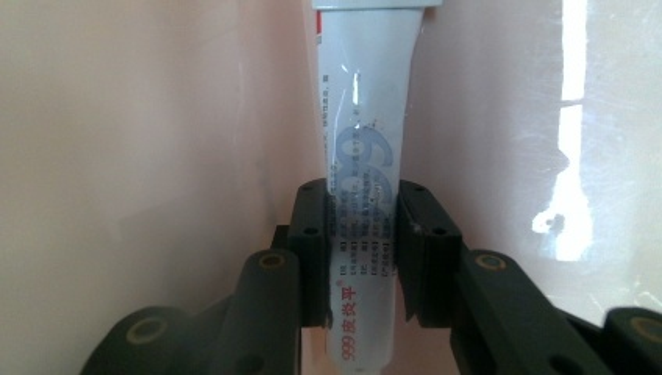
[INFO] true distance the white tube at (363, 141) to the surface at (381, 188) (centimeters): 1.3
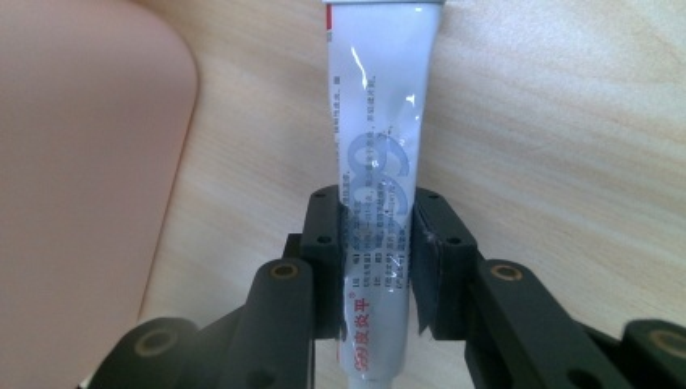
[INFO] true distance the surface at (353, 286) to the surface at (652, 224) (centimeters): 9.6
